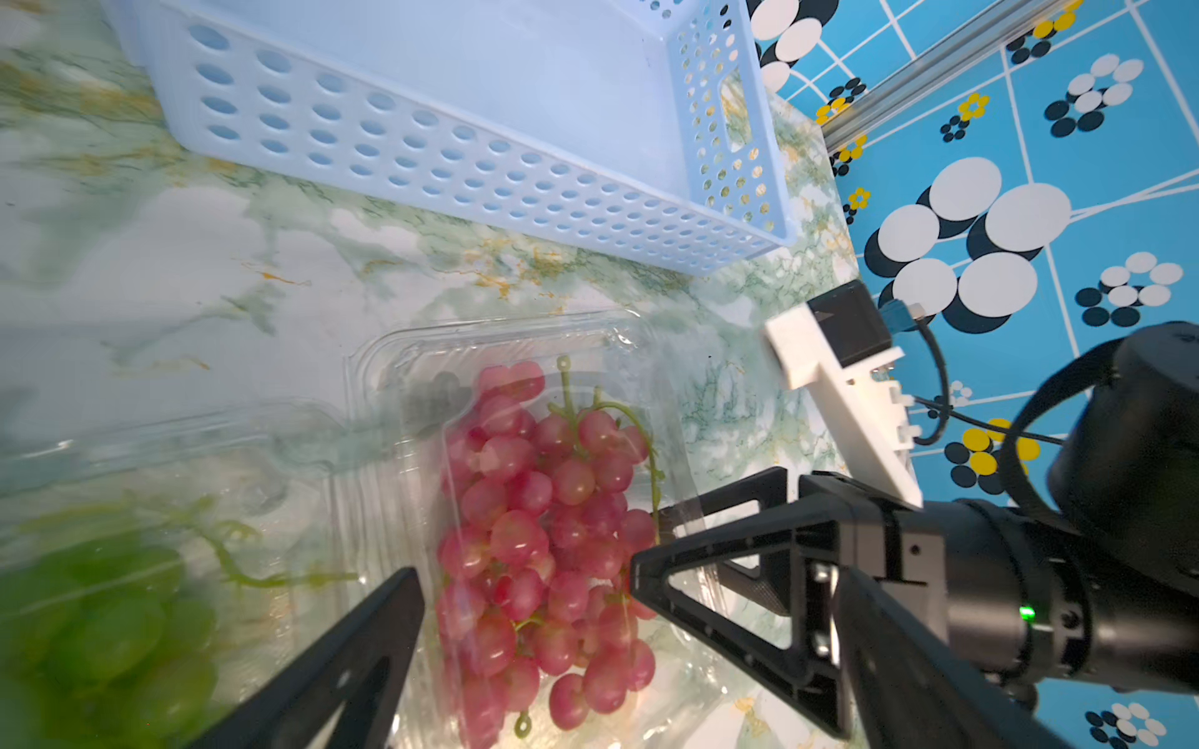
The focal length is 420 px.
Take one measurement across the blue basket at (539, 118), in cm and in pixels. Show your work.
Real span ~ 34.1 cm
Edge pixels: (175, 137), (774, 137)
Apparent span = 774 - 175 = 599 px
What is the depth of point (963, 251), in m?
0.576
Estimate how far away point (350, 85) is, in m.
0.141
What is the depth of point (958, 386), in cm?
57.8
